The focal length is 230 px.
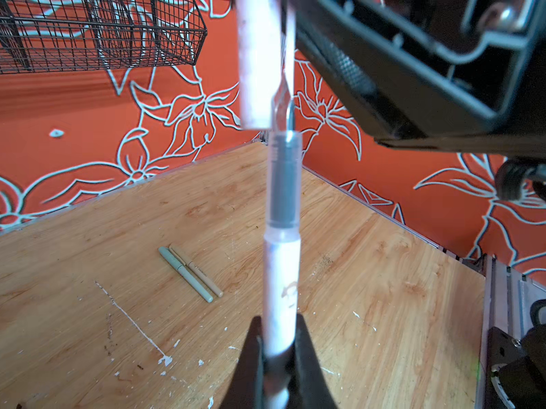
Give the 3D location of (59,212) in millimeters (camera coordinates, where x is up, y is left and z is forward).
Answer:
(-15, 430, 463)

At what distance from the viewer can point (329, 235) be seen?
0.528 meters

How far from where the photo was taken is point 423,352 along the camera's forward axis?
0.373 metres

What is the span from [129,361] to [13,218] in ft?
1.206

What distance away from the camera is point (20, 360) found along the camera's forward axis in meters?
0.291

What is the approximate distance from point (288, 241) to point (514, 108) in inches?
2.56

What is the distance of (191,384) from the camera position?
29.9 cm

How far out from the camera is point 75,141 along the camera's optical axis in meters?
0.450

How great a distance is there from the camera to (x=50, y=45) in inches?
13.95

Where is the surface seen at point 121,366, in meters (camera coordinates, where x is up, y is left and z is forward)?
(-0.195, 0.195, 0.301)

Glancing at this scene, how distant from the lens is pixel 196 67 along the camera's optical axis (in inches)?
21.86

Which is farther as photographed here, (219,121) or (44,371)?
(219,121)

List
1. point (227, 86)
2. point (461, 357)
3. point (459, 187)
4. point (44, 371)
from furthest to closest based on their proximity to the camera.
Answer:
point (227, 86) > point (459, 187) > point (461, 357) > point (44, 371)

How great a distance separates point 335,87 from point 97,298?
433 mm

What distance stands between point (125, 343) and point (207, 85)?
1.814ft

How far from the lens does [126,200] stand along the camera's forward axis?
0.509 meters

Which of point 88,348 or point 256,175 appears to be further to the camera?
point 256,175

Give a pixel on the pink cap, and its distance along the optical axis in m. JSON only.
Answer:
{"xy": [256, 64], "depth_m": 0.067}

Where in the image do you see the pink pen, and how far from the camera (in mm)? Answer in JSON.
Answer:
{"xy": [282, 283], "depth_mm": 72}
